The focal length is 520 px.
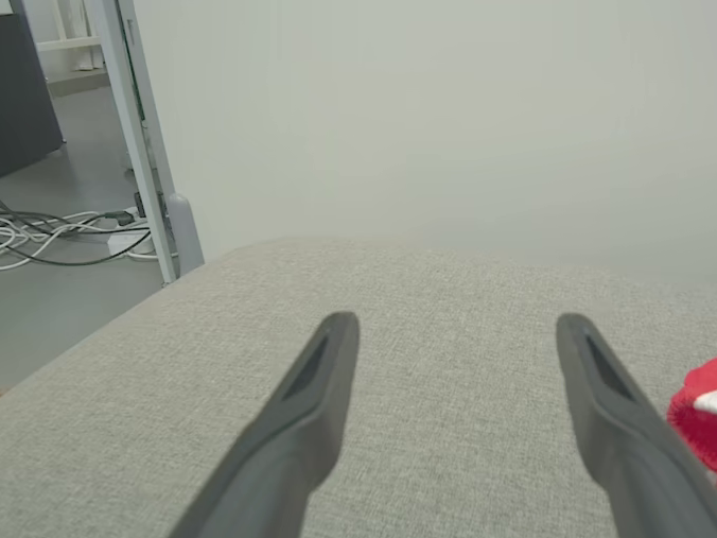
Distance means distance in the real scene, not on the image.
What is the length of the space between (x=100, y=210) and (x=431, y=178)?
3.984 ft

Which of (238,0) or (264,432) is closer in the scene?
(264,432)

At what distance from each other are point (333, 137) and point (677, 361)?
24.16 inches

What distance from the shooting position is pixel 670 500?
58mm

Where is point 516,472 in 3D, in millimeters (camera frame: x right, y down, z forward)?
(70, 91, 220)

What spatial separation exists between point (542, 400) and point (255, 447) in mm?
217

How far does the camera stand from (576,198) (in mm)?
659

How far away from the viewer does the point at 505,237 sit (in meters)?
0.732

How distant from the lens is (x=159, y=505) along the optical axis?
0.236 m

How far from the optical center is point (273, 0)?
740 millimetres

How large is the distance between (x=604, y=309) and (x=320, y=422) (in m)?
0.308

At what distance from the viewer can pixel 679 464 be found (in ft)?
0.201

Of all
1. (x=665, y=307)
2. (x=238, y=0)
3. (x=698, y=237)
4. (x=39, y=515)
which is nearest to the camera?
(x=39, y=515)

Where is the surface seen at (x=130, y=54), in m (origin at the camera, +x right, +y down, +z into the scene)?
(-0.343, -0.333, 0.904)

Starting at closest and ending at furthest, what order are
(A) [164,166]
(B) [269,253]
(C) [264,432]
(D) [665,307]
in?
(C) [264,432] → (D) [665,307] → (B) [269,253] → (A) [164,166]

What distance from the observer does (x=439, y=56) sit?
0.664 meters

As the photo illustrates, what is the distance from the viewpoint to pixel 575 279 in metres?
0.384

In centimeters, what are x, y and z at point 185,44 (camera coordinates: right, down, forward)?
(-24.4, -32.8, 83.6)

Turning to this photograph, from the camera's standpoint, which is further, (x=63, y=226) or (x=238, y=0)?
(x=63, y=226)

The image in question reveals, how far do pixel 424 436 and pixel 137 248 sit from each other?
1362 mm

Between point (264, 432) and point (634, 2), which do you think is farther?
point (634, 2)

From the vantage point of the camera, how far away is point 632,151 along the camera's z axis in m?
0.598

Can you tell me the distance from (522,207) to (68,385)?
0.558 meters
